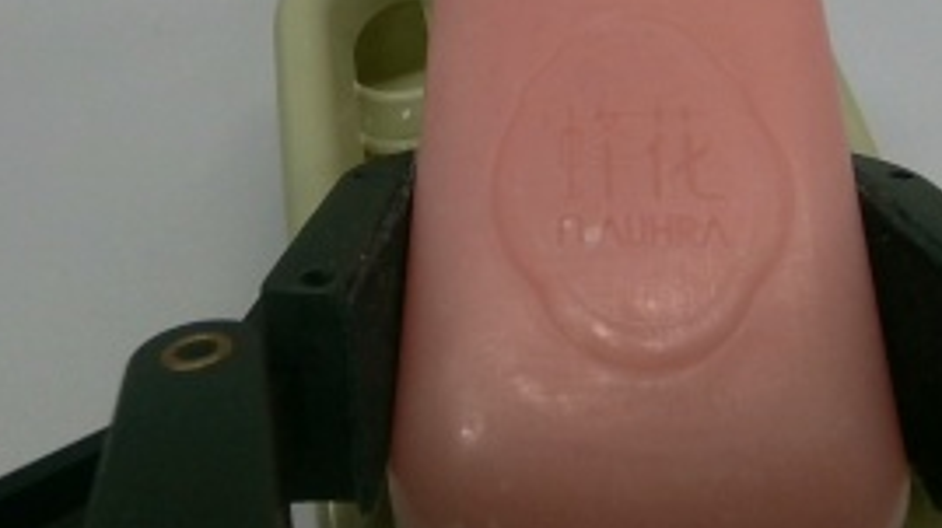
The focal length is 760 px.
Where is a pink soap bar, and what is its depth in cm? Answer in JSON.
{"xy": [649, 424], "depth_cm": 7.3}
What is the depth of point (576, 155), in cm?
8.3
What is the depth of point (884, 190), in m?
0.087
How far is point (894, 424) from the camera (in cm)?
7.7
